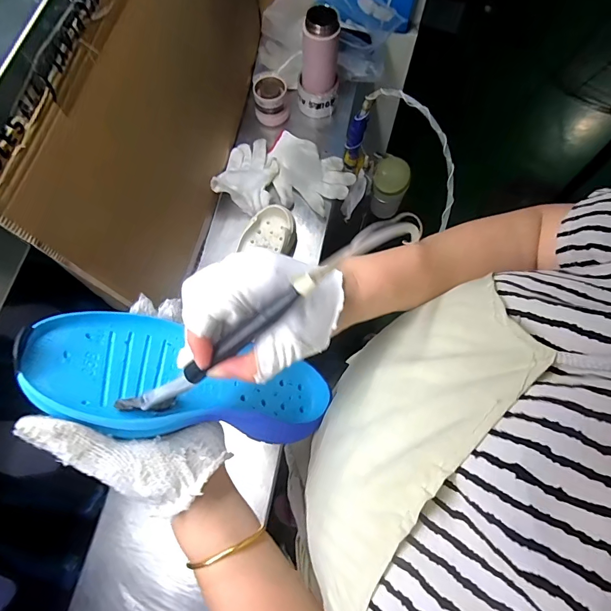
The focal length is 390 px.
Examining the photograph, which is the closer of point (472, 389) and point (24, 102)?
point (472, 389)

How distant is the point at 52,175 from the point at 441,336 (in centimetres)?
82.2

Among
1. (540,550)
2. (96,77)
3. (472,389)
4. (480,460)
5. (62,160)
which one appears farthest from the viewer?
(62,160)

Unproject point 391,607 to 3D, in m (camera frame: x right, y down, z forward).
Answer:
(0.040, 0.141, 0.182)

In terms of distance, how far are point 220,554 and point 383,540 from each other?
13.8cm

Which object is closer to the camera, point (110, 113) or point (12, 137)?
point (12, 137)

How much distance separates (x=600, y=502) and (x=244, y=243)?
24.26 inches

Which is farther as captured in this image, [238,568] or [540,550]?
[238,568]

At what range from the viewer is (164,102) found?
74.2 cm

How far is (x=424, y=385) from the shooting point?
24.3cm

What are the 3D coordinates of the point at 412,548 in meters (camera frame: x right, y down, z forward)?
(0.053, 0.120, 0.192)

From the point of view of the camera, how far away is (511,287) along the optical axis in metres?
0.238

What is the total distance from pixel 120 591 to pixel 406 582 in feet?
1.739

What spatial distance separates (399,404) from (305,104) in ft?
2.358

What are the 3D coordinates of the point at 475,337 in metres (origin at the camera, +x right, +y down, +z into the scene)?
(0.103, 0.019, 0.236)

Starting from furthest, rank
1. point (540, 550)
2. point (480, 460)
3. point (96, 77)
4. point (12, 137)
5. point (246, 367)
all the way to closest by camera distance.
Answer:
point (96, 77) → point (12, 137) → point (246, 367) → point (480, 460) → point (540, 550)

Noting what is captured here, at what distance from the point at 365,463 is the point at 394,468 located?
22mm

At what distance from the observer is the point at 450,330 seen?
10.14 inches

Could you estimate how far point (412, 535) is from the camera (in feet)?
0.642

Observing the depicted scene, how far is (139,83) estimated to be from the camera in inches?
27.51

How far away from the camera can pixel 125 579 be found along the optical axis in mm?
538

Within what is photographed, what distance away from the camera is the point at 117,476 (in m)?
0.253

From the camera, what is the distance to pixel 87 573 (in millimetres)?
540
